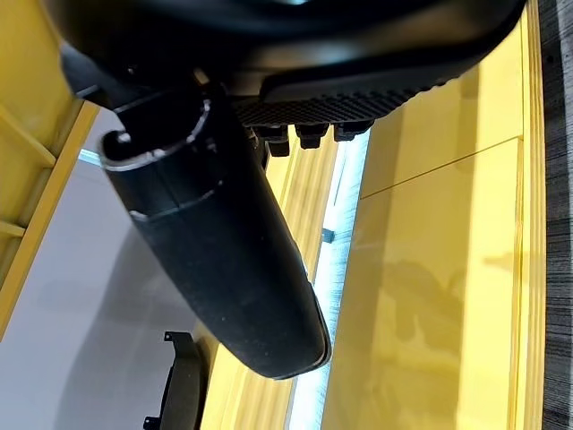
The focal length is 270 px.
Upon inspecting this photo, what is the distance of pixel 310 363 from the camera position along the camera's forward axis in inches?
3.48

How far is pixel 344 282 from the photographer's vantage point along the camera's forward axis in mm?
759

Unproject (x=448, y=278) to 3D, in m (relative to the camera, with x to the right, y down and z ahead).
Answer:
(0.273, 0.090, 0.455)

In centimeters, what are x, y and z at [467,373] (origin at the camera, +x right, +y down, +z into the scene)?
(25.0, 20.3, 37.1)

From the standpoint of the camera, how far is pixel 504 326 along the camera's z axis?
348 millimetres

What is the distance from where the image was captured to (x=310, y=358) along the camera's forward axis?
0.087 m

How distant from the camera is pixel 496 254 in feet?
1.284

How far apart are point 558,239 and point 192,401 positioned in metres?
0.645

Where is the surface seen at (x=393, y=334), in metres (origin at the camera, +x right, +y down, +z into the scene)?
(0.211, 0.213, 0.527)

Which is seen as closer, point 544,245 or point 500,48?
point 544,245

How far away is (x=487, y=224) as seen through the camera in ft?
1.384

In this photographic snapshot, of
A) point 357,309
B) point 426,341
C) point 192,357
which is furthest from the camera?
point 357,309

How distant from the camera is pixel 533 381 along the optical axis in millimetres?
307

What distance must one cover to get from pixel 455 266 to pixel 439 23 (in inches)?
19.40

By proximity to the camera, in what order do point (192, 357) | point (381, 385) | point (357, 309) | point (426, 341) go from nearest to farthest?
1. point (192, 357)
2. point (426, 341)
3. point (381, 385)
4. point (357, 309)

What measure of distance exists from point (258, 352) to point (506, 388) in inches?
15.57

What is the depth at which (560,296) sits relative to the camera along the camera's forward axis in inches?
18.13

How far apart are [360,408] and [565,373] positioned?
34.6 cm

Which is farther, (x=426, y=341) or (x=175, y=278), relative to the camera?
(x=426, y=341)

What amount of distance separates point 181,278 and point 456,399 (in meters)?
0.465

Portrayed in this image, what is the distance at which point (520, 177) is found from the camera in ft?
1.324

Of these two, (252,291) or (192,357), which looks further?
(192,357)
